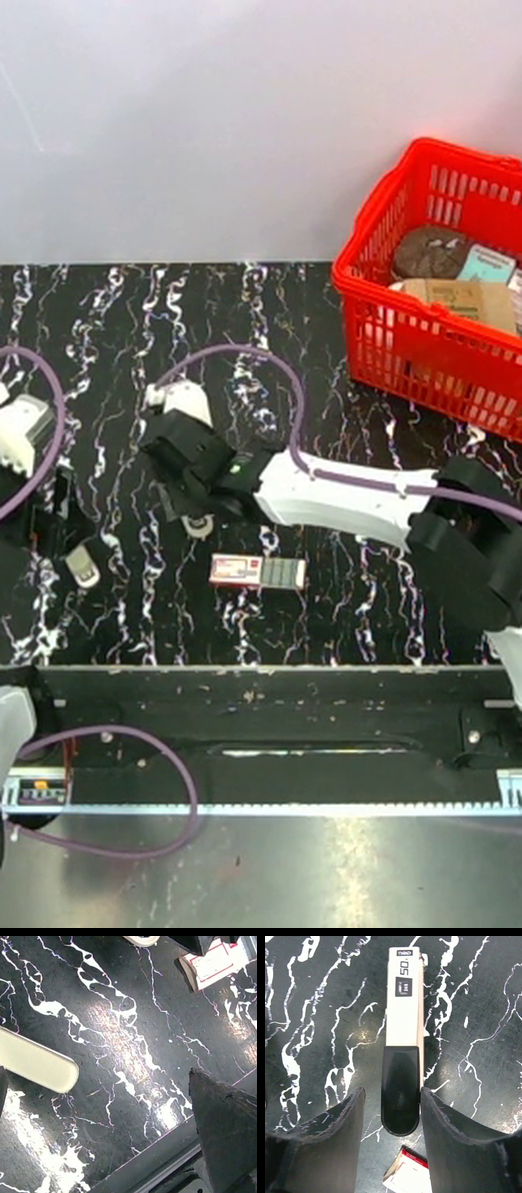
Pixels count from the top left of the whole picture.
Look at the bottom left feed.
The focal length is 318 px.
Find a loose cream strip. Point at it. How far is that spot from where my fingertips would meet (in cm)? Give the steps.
Where the fingertips would meet: pixel (95, 1075), depth: about 14.9 cm
Loose cream strip: pixel (19, 1066), depth: about 25.6 cm
Ahead = object depth - fingertip depth = 25.6 - 14.9 = 10.7 cm
Right of the fingertips: about -6.3 cm
Down from the fingertips: about 0.7 cm
Total distance = sqrt(ahead^2 + right^2 + down^2) = sqrt(10.7^2 + (-6.3)^2 + 0.7^2) = 12.4 cm
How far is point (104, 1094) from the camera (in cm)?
32.0
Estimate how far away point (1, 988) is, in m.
0.300
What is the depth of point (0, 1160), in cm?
30.0
